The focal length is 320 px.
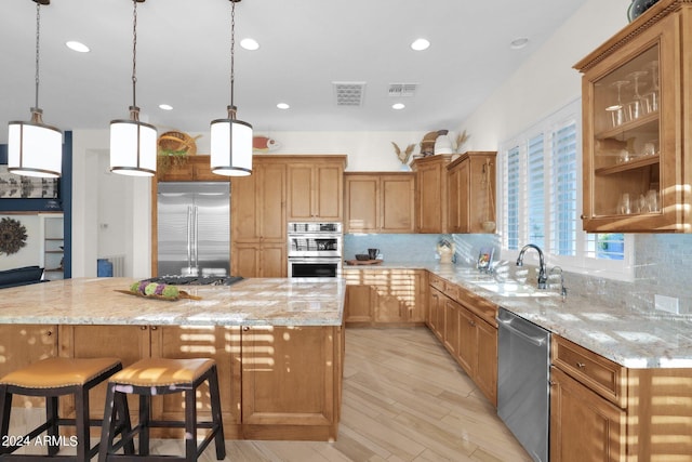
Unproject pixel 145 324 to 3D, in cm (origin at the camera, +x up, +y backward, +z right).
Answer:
(-52, -180, -112)

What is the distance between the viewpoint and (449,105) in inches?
161

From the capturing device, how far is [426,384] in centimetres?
287

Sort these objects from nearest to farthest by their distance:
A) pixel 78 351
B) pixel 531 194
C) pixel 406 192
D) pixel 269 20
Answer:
pixel 78 351
pixel 269 20
pixel 531 194
pixel 406 192

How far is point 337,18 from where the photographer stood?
2.45m

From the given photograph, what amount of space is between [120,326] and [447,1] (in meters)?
3.06

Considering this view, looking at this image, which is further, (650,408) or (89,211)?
(89,211)

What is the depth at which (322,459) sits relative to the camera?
191cm

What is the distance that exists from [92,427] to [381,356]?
2.47 m

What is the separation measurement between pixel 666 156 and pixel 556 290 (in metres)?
1.36

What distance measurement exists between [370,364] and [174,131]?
393cm

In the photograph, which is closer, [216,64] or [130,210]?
[216,64]

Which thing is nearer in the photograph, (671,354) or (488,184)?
(671,354)

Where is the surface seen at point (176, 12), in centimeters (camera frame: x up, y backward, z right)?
(161, -238, -125)

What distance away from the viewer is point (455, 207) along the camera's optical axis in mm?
4082

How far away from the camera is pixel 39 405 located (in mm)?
2234

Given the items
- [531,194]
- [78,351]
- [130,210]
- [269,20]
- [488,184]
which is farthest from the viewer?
[130,210]

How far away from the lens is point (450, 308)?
3.35 meters

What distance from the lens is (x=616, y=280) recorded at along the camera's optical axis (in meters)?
2.01

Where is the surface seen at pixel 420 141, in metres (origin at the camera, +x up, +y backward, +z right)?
(1.42, -5.11, 1.17)

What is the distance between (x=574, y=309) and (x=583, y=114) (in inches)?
45.7

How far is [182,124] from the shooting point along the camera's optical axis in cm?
485

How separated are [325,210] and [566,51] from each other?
3.08m
